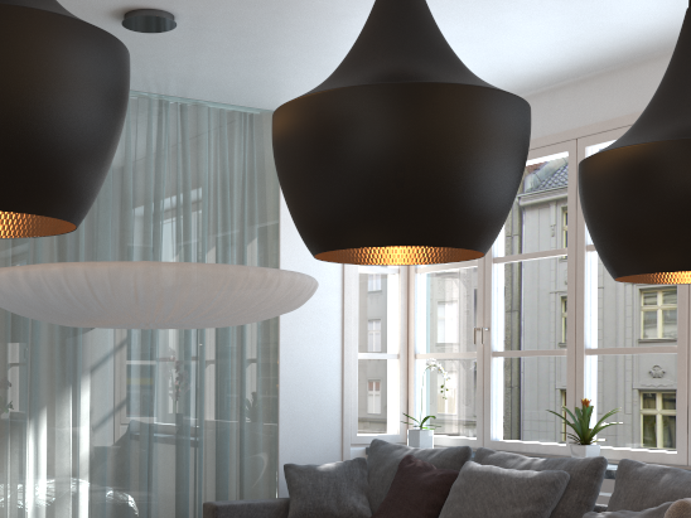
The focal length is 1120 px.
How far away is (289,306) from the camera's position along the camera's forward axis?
467 cm

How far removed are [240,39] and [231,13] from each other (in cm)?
37

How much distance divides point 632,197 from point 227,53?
12.0 ft

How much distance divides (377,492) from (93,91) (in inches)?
191

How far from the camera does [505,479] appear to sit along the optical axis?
16.9ft

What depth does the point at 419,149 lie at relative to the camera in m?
1.65

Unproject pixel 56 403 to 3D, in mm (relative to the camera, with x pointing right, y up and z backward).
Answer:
(-1510, -751, -5681)

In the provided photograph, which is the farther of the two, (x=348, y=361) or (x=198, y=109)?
(x=348, y=361)

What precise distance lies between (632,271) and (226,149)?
4473 mm

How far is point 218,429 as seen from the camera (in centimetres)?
622

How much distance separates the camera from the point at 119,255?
5971 mm

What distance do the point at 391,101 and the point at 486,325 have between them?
4.92m

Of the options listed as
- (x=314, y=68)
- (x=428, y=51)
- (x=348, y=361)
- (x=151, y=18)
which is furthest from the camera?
(x=348, y=361)

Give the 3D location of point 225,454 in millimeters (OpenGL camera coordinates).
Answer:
(-679, -1106, -6229)

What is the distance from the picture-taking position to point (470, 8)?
4.94m

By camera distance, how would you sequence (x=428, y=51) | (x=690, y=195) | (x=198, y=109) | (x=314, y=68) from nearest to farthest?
1. (x=428, y=51)
2. (x=690, y=195)
3. (x=314, y=68)
4. (x=198, y=109)

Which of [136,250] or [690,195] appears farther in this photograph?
[136,250]

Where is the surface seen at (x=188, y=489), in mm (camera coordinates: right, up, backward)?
(-869, -1281, -6076)

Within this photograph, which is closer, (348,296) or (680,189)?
(680,189)

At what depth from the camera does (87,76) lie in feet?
4.43

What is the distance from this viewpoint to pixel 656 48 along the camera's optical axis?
5589 mm

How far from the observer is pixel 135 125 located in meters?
6.10

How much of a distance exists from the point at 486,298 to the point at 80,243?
231cm
